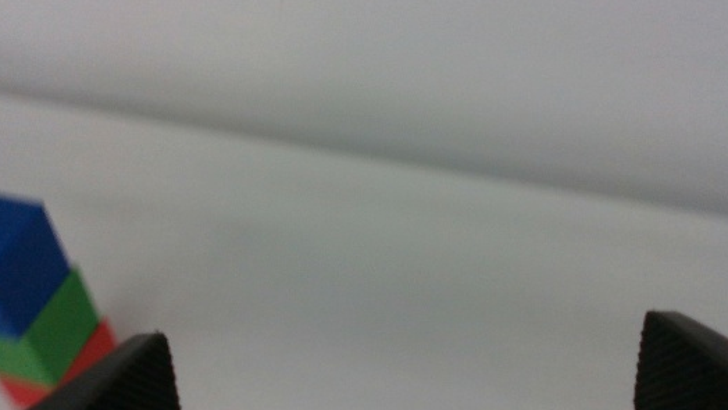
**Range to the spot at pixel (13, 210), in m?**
It's roughly 0.338 m from the lens.

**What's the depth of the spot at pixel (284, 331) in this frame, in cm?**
45.4 cm or so.

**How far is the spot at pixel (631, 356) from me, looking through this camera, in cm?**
It's about 46.3 cm away.

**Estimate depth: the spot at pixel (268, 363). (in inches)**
17.1 in from the camera.

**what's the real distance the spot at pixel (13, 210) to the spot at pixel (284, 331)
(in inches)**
Close to 7.6 in.

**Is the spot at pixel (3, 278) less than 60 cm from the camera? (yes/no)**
Yes

